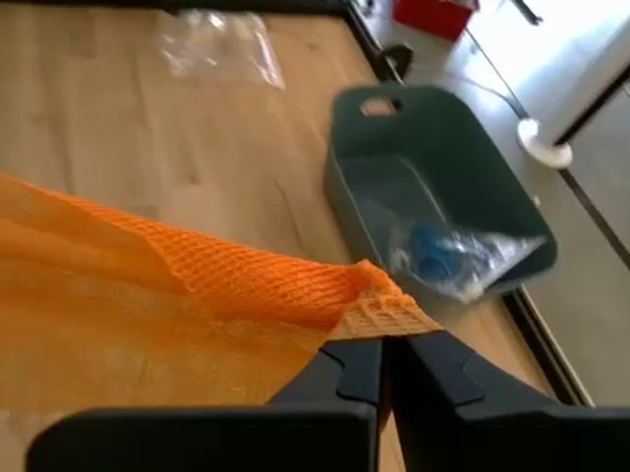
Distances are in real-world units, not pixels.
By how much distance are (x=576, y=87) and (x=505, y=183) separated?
1792 mm

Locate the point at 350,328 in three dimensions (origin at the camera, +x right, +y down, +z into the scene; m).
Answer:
(0.007, 0.018, 0.085)

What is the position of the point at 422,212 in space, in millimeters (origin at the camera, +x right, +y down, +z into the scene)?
(145, -32, 580)

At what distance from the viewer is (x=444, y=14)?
2.360 meters

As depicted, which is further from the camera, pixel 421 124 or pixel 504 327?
pixel 421 124

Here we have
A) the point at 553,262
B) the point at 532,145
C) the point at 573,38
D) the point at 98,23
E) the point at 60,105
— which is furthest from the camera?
the point at 573,38

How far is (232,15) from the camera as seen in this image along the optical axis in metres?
0.707

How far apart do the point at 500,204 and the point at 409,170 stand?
14.9 centimetres

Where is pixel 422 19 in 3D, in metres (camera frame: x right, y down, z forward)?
(0.597, -1.194, 2.388)

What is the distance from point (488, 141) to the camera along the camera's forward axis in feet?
1.680

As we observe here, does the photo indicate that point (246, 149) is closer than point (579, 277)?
Yes

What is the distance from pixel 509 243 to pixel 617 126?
266.2 centimetres

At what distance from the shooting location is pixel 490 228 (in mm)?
520

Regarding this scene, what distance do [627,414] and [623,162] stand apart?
284.6 cm

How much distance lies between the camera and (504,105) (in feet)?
7.485

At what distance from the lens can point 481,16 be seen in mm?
2728

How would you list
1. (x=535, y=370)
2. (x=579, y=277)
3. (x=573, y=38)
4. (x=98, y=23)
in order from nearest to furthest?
(x=535, y=370), (x=98, y=23), (x=579, y=277), (x=573, y=38)

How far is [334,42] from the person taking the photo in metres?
0.745

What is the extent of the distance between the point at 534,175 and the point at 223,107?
1.857m

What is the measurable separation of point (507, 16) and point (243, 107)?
2893 mm

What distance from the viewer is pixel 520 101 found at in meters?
2.330

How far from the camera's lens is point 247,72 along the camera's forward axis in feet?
2.125
